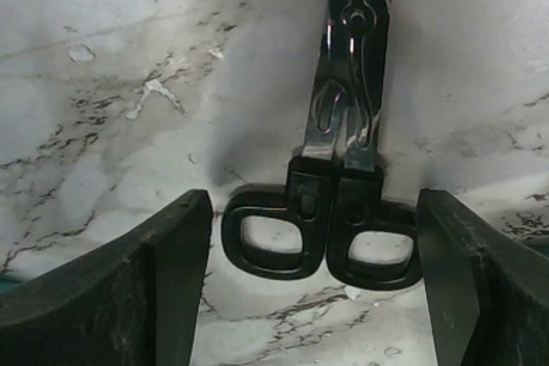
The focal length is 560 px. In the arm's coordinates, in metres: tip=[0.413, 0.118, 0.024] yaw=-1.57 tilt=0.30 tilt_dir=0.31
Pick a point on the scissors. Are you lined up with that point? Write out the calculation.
Scissors: pixel (331, 199)
Going straight down, the gripper lands at: (314, 192)
Offset right in the image ≈ 0.005 m
Offset up in the image ≈ -0.003 m
Image right, in the arm's axes = (cos(yaw), sin(yaw)) = (cos(-1.57), sin(-1.57)) = (0.001, -1.000)
Image up, in the arm's axes = (-sin(yaw), cos(yaw)) = (1.000, 0.001)
Move = offset right · image right + offset up · image up = 0.005 · (0.001, -1.000) + (-0.003) · (1.000, 0.001) = (-0.003, -0.005) m
Target = tip + move = (0.413, 0.118) + (-0.003, -0.005) = (0.410, 0.113) m
Length of the move = √((-0.003)² + (-0.005)²) = 0.006 m
Lined up (within 0.02 m)? 0.006 < 0.02, so yes
